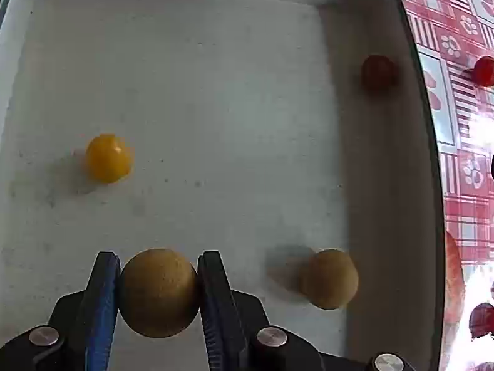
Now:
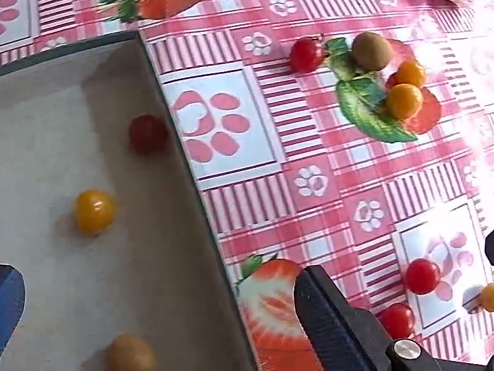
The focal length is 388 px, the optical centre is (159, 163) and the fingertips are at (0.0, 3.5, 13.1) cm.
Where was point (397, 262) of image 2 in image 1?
out of view
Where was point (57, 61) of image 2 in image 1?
out of view
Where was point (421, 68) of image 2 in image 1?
out of view
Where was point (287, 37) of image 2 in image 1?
[471, 51]
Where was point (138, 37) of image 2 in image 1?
out of view
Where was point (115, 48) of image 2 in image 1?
out of view
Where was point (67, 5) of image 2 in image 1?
out of view
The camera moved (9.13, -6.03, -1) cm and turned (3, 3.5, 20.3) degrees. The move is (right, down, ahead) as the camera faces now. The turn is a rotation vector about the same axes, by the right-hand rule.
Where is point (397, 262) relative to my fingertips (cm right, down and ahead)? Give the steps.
Match in image 1: out of view, so can't triangulate
Depth by eye ~ 18.8 cm
Right of the camera ~ 13.7 cm
Down from the camera ~ 5.7 cm
Offset = (right, down, depth) - fingertips = (13.7, 5.7, 18.8) - (0.0, 3.5, 13.1) = (13.7, 2.2, 5.7) cm
Between the fingers? no
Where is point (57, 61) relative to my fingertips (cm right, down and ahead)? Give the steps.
Match in image 1: out of view, so can't triangulate
Depth by eye ~ 19.9 cm
Right of the camera ~ -5.5 cm
Down from the camera ~ -5.5 cm
Offset = (right, down, depth) - fingertips = (-5.5, -5.5, 19.9) - (0.0, 3.5, 13.1) = (-5.5, -9.0, 6.8) cm
Between the fingers? no
